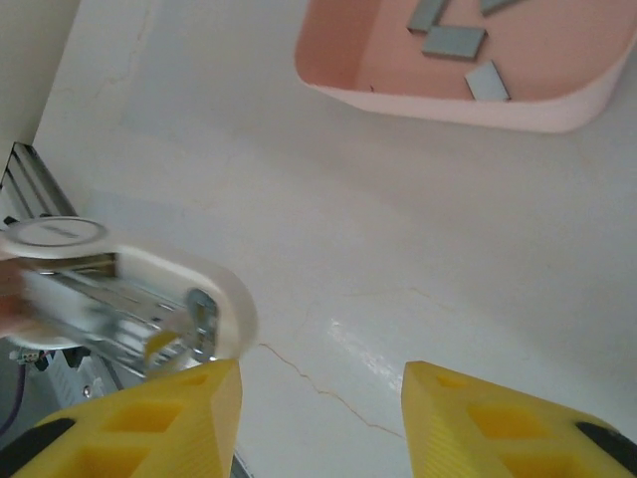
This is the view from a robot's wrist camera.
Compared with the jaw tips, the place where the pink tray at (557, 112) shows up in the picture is higher.
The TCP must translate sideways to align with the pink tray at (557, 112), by 7.5 centimetres right.
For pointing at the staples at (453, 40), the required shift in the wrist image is up.
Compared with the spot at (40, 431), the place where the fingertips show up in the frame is higher.
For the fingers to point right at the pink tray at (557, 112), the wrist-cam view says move up.
